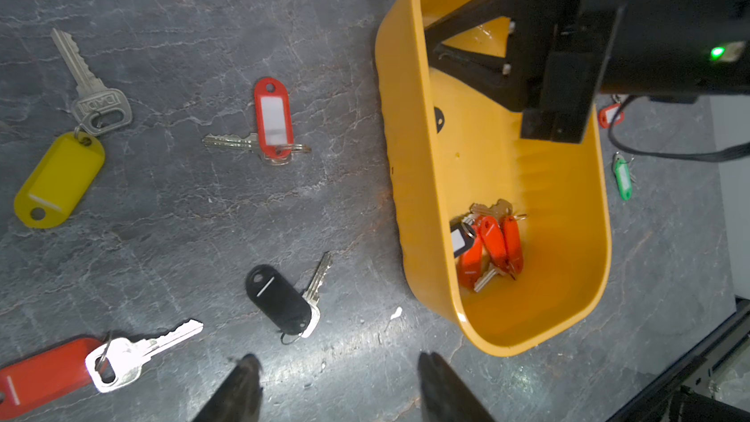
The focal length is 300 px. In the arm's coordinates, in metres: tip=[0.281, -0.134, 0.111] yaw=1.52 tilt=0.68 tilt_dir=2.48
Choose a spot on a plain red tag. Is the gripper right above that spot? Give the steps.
Plain red tag: pixel (49, 375)
Spot straight below the gripper: (271, 293)
Error right in the picture: about -0.107 m
Error up in the picture: about -0.027 m
Picture right, in the arm's axes = (cos(yaw), sin(yaw)) = (cos(1.52), sin(1.52)) = (0.051, 0.999)
Picture up, in the arm's axes = (-sin(yaw), cos(yaw)) = (-0.999, 0.051)
Move = error right * picture right + error up * picture up = -0.107 * (0.051, 0.999) + (-0.027) * (-0.999, 0.051) = (0.022, -0.108) m
New position = tip + move = (0.281, -0.134) + (0.022, -0.108) = (0.303, -0.242) m
Length of the move = sqrt(0.022^2 + (-0.108)^2) = 0.110 m
Lined up (within 0.02 m)? 0.110 >= 0.02, so no
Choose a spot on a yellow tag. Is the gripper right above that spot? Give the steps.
Yellow tag: pixel (55, 187)
Spot straight below the gripper: (271, 293)
Error right in the picture: about -0.107 m
Error up in the picture: about 0.059 m
Picture right, in the arm's axes = (cos(yaw), sin(yaw)) = (cos(1.52), sin(1.52)) = (0.051, 0.999)
Picture up, in the arm's axes = (-sin(yaw), cos(yaw)) = (-0.999, 0.051)
Move = error right * picture right + error up * picture up = -0.107 * (0.051, 0.999) + 0.059 * (-0.999, 0.051) = (-0.064, -0.104) m
New position = tip + move = (0.281, -0.134) + (-0.064, -0.104) = (0.217, -0.238) m
Length of the move = sqrt((-0.064)^2 + (-0.104)^2) = 0.122 m
Lined up (within 0.02 m)? 0.122 >= 0.02, so no
